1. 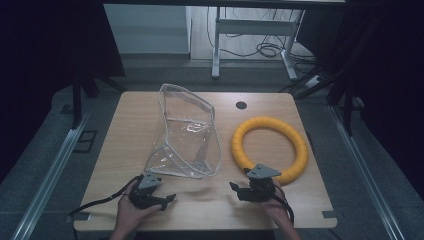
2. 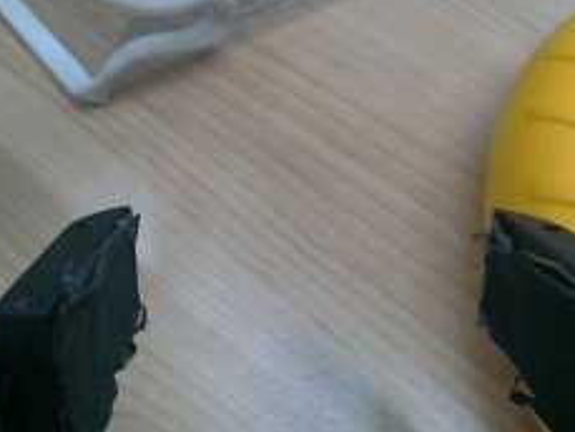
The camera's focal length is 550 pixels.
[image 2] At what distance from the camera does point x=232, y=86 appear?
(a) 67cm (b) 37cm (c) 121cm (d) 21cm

d

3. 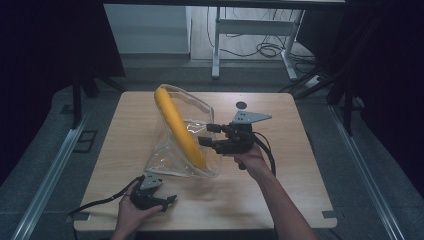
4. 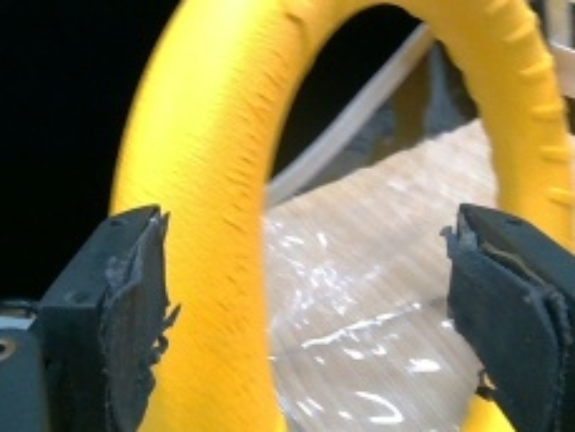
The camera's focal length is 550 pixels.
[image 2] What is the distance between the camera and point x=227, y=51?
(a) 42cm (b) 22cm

b

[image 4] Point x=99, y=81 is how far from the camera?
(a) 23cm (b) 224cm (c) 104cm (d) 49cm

c

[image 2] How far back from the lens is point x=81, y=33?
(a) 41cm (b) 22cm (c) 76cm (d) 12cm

b

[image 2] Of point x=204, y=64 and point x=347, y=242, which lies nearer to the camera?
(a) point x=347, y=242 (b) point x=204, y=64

a

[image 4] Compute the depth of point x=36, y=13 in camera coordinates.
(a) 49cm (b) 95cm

b

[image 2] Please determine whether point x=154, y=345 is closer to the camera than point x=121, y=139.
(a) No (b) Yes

b

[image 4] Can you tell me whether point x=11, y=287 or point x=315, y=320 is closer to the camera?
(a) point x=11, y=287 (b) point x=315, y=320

b

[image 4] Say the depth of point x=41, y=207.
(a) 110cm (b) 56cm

a

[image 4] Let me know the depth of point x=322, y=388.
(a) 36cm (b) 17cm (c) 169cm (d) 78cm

a

